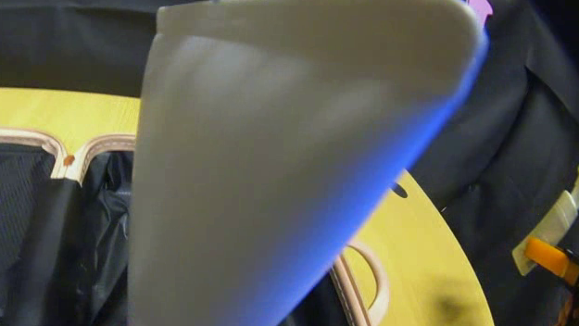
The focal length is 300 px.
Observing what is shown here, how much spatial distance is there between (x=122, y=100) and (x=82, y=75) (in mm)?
90

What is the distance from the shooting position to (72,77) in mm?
392

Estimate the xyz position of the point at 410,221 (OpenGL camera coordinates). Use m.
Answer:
(0.249, -0.114, -0.548)

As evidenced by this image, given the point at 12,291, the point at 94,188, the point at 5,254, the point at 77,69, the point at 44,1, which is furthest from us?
the point at 77,69

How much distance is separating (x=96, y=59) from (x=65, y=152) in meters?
0.30

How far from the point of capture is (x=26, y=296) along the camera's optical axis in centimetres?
9.4

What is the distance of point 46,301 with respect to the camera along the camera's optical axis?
10.0 cm

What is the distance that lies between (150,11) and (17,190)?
37.2cm

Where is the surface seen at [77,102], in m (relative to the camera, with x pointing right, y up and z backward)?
(-0.332, 0.131, -0.389)

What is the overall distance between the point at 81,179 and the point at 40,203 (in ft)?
0.14

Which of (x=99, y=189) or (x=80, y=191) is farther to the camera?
(x=99, y=189)

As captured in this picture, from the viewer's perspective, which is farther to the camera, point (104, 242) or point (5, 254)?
point (104, 242)

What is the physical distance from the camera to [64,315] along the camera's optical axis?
108 mm

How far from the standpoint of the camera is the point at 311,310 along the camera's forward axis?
0.763 feet

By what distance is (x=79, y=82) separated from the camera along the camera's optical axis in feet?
1.32

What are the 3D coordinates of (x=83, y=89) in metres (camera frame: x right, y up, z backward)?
(-0.339, 0.165, -0.415)

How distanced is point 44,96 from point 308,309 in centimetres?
52.3

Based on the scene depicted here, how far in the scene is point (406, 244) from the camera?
0.47 metres

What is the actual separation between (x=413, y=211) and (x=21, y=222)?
64.9cm

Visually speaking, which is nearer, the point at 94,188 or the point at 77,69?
the point at 94,188

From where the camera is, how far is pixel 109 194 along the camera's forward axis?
249 millimetres

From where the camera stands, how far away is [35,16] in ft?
0.96

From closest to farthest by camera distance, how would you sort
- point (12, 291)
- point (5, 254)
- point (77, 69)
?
point (12, 291)
point (5, 254)
point (77, 69)
